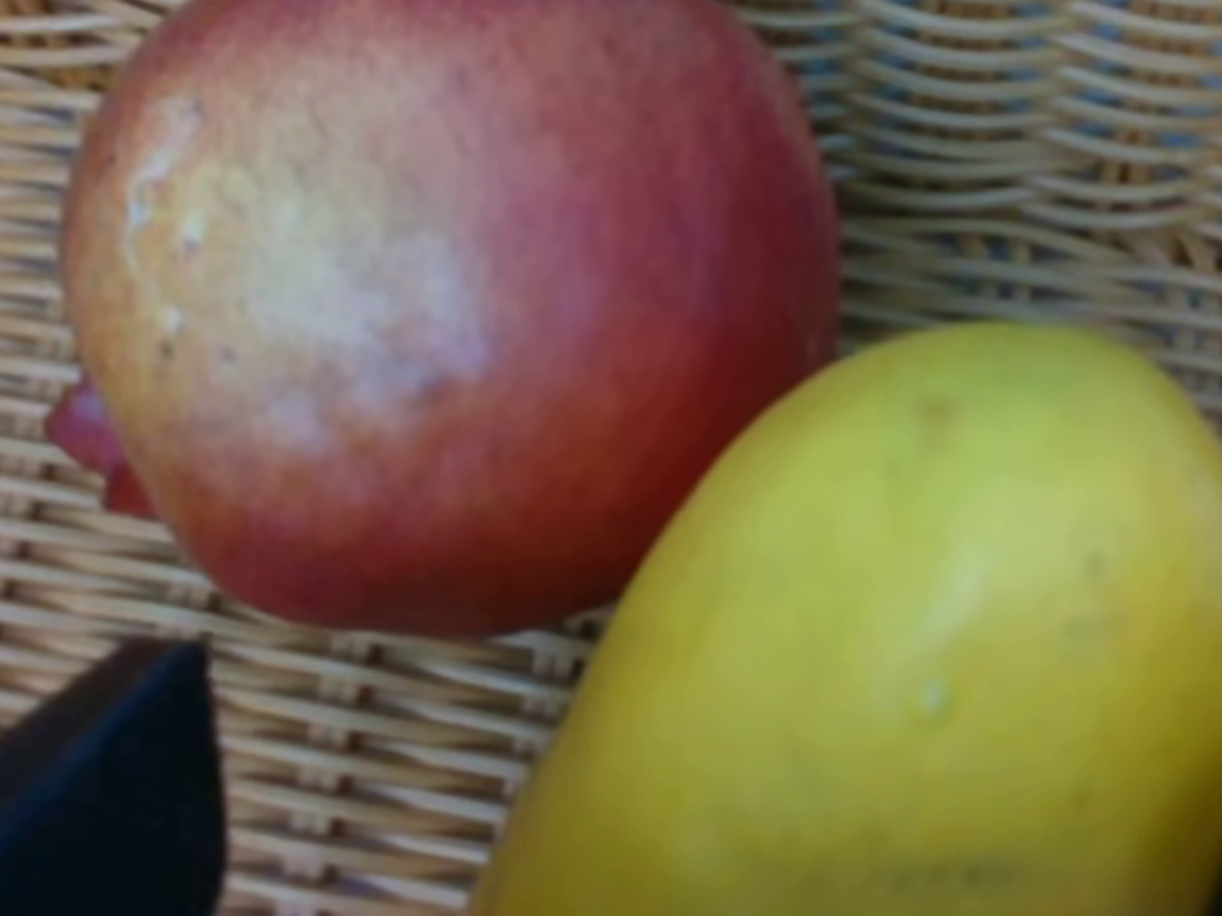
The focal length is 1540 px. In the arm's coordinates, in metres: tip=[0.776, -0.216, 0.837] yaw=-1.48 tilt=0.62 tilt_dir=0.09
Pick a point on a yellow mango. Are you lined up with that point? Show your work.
Yellow mango: pixel (927, 638)
Going straight down, the gripper lands at: (737, 698)
Gap right in the picture ≈ 0.011 m
Gap up in the picture ≈ 0.005 m
Picture right, in the arm's axes = (cos(yaw), sin(yaw)) = (cos(-1.48), sin(-1.48)) = (0.091, -0.996)
Picture up, in the arm's axes = (-sin(yaw), cos(yaw)) = (0.996, 0.091)
Move = gap right × picture right + gap up × picture up = 0.011 × (0.091, -0.996) + 0.005 × (0.996, 0.091) = (0.006, -0.011) m
New position = tip + move = (0.776, -0.216) + (0.006, -0.011) = (0.782, -0.227) m
Length of the move = √(0.006² + (-0.011)²) = 0.013 m
Lined up (within 0.02 m)? 0.013 < 0.02, so yes
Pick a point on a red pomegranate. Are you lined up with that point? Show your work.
Red pomegranate: pixel (433, 259)
Going straight down, the gripper lands at: (737, 698)
Gap right in the picture ≈ -0.026 m
Gap up in the picture ≈ 0.037 m
Picture right, in the arm's axes = (cos(yaw), sin(yaw)) = (cos(-1.48), sin(-1.48)) = (0.091, -0.996)
Picture up, in the arm's axes = (-sin(yaw), cos(yaw)) = (0.996, 0.091)
Move = gap right × picture right + gap up × picture up = -0.026 × (0.091, -0.996) + 0.037 × (0.996, 0.091) = (0.034, 0.029) m
New position = tip + move = (0.776, -0.216) + (0.034, 0.029) = (0.810, -0.187) m
Length of the move = √(0.034² + 0.029²) = 0.045 m
Lined up (within 0.02 m)? 0.045 ≥ 0.02, so no
